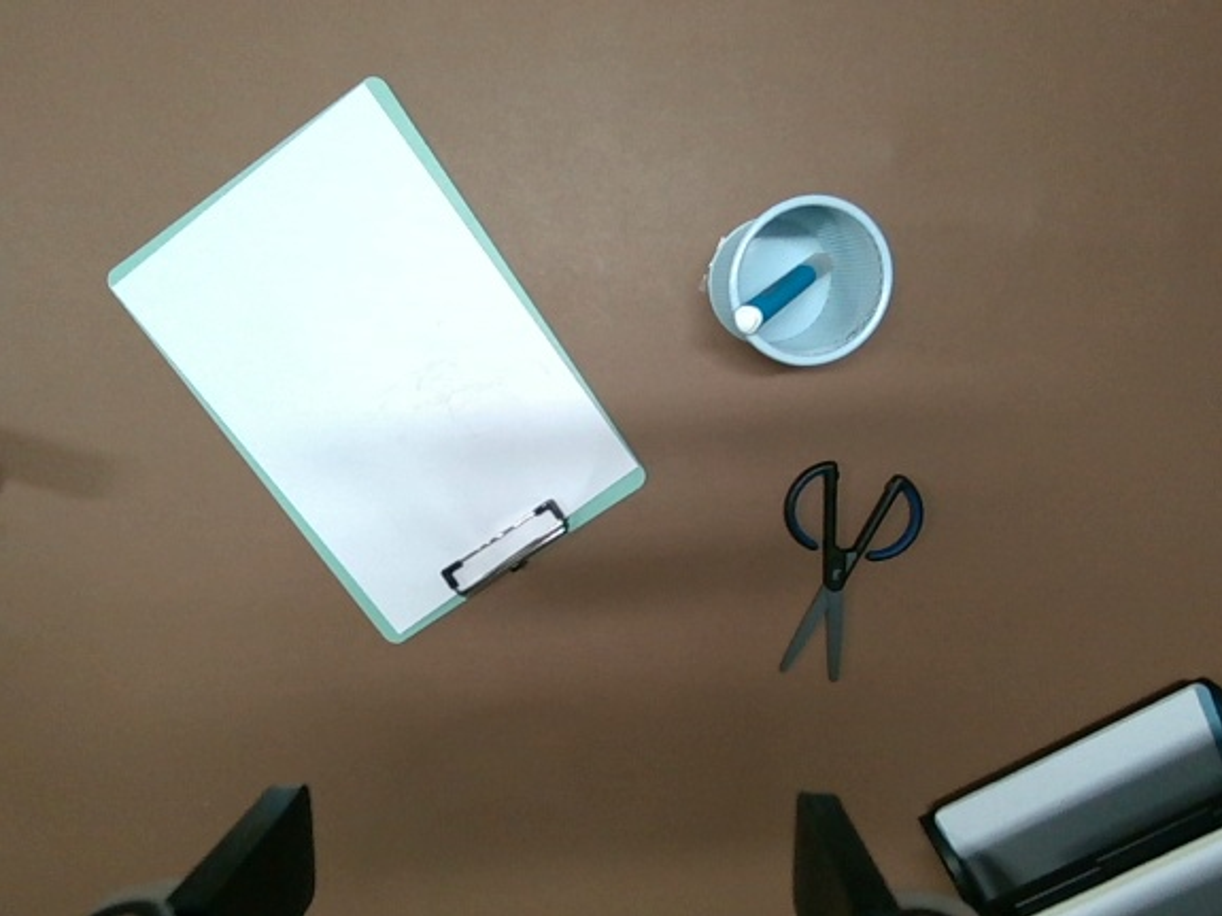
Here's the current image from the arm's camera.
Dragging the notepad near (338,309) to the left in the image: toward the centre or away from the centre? away from the centre
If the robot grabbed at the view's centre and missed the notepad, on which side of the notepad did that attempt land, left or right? right
